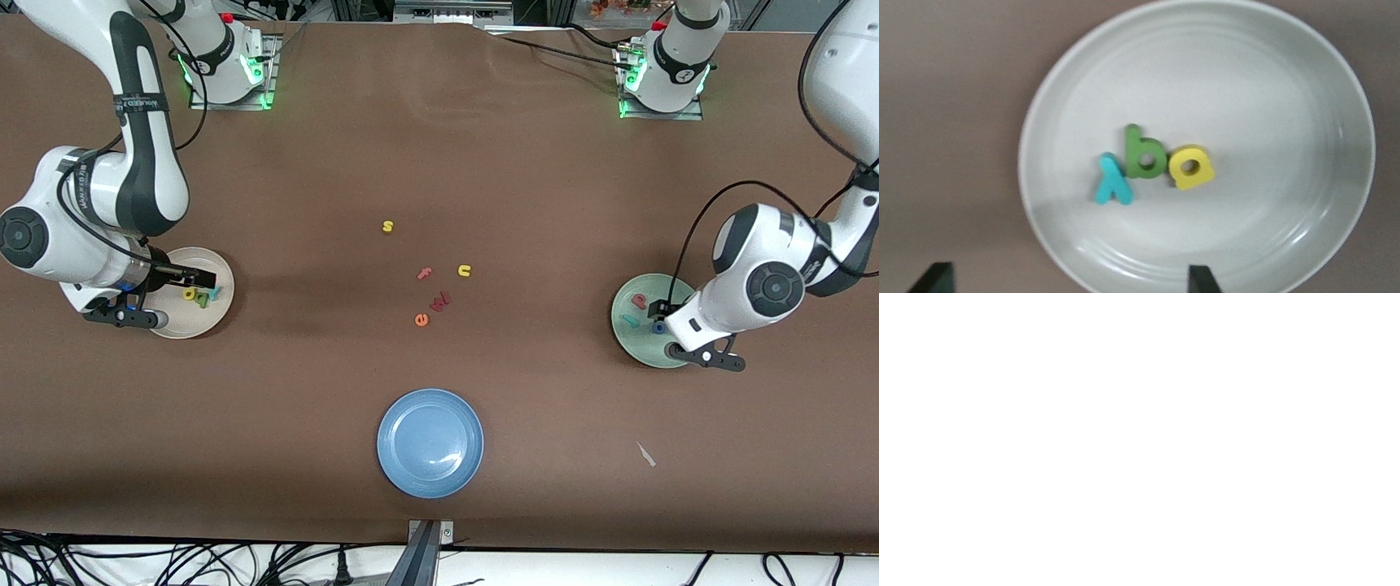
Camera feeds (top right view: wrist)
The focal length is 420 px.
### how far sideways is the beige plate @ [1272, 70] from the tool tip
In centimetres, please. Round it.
11 centimeters to the right.

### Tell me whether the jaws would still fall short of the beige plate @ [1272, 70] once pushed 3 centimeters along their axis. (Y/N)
Y.

